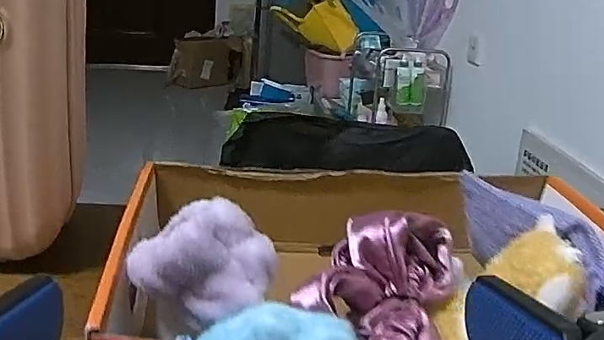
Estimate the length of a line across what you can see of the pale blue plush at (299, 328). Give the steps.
Actual span: about 6.1 cm
Endpoints: (215, 322), (354, 332)
Span in the image = sqrt((354 - 215)^2 + (332 - 322)^2) = 139 px
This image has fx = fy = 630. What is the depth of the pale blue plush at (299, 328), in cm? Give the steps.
Distance from the camera = focal length * actual span / span in the image = 630 * 6.1 / 139 = 27.6 cm
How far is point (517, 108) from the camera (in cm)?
154.6
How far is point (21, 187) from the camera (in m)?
0.40
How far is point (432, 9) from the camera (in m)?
2.19
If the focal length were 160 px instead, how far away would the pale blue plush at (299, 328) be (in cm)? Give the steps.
Distance from the camera = focal length * actual span / span in the image = 160 * 6.1 / 139 = 7.0 cm
